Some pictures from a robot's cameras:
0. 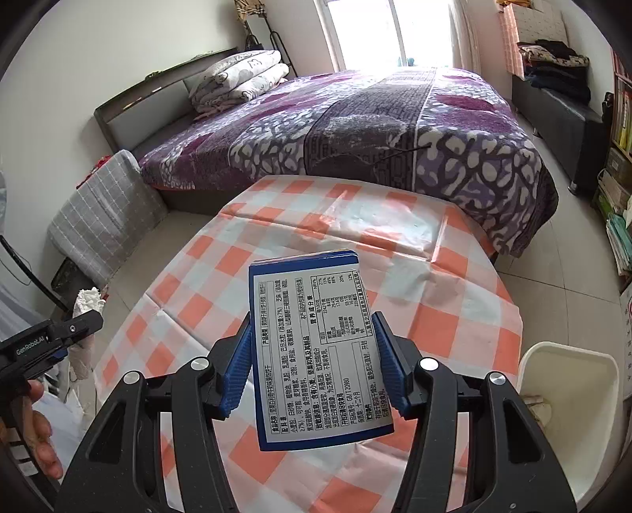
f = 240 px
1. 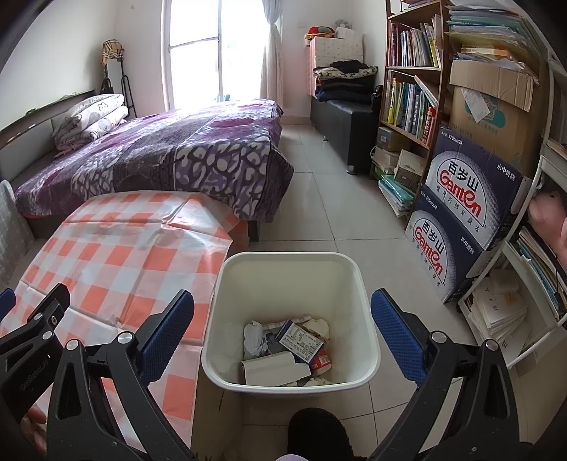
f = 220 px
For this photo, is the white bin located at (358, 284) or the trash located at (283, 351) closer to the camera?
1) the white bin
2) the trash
1)
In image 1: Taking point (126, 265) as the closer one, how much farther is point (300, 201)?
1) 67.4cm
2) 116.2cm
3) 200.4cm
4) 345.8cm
1)
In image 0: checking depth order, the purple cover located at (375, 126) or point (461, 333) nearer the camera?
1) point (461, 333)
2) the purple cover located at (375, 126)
1)
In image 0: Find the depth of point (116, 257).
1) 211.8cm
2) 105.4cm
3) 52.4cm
2)
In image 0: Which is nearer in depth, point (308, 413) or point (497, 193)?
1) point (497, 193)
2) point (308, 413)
2)
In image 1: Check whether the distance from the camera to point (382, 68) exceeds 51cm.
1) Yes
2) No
1)
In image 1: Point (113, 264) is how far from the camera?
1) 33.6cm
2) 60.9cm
1)
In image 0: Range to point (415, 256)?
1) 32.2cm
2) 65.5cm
1)
